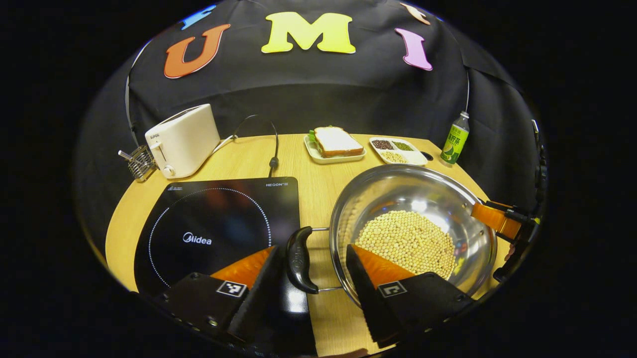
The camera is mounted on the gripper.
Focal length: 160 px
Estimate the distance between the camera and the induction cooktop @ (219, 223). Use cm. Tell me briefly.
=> The camera is 16.8 cm from the induction cooktop @ (219, 223).
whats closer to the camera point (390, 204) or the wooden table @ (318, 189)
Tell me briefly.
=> I'd say point (390, 204).
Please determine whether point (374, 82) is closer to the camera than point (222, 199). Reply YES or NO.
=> NO.
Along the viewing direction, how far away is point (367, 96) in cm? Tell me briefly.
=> 49.7 cm, roughly.
